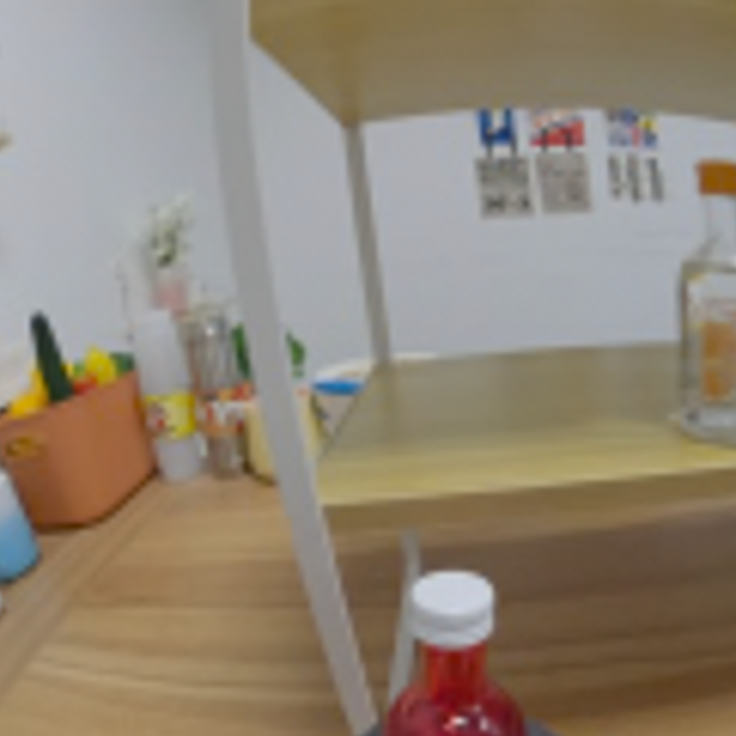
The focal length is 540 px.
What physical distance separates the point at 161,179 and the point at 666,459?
1.627 meters

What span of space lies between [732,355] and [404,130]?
1.922 m

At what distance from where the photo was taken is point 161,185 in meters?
1.463

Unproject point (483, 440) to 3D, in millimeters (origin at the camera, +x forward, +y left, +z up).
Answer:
(185, -41, -26)

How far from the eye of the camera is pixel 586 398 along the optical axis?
0.710ft

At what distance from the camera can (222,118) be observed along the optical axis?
132mm

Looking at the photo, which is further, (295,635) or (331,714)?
(295,635)

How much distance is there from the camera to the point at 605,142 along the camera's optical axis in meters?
1.731

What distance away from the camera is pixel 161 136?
144.9 cm

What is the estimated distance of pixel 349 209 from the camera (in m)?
1.933

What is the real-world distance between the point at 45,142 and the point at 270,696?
3.928 ft

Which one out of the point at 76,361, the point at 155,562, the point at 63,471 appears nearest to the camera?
the point at 155,562

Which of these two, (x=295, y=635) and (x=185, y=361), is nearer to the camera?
(x=295, y=635)

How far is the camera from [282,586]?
38.1 cm

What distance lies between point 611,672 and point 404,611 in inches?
5.57

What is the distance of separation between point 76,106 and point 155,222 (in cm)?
41.7

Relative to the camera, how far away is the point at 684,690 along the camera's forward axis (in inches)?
8.12

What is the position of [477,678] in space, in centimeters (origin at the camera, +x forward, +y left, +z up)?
(9.6, -2.2, -6.5)

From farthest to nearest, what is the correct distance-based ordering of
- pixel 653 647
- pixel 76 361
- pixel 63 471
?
pixel 76 361 > pixel 63 471 > pixel 653 647

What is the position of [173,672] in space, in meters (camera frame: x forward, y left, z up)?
(0.296, 0.138, -0.194)

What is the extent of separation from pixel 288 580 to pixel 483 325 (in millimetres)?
1668

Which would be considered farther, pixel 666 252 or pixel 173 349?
pixel 666 252

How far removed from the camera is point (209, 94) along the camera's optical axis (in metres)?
1.769
